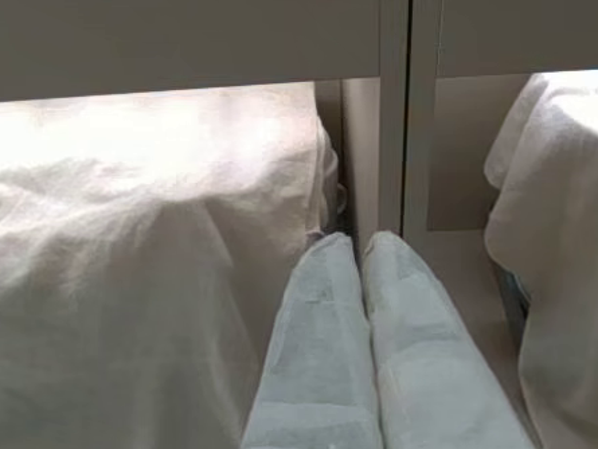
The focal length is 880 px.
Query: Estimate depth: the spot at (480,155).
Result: ~36.0 inches.
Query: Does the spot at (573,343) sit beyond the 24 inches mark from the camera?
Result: Yes.
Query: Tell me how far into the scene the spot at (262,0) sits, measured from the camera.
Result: ~18.9 inches.
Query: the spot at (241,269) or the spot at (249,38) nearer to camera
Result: The spot at (249,38).
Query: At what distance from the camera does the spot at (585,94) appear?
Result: ~29.7 inches.
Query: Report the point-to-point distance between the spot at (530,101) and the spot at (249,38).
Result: ~14.5 inches.
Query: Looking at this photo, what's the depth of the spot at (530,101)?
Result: ~30.8 inches.
